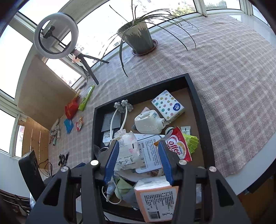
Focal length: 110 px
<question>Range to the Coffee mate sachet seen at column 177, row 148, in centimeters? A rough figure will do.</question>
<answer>Around 16 cm.</answer>
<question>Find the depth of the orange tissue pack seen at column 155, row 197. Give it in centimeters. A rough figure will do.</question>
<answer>The orange tissue pack seen at column 155, row 197 sits about 14 cm away.</answer>
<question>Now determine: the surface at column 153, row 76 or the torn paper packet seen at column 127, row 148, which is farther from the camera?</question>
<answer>The surface at column 153, row 76, I'd say.</answer>
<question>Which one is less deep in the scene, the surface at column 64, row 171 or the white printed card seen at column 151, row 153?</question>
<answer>The closer one is the surface at column 64, row 171.</answer>
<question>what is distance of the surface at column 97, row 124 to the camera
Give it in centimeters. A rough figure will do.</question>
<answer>It's about 34 cm away.</answer>
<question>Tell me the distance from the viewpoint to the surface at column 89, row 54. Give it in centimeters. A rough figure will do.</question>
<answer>52 cm from the camera.</answer>
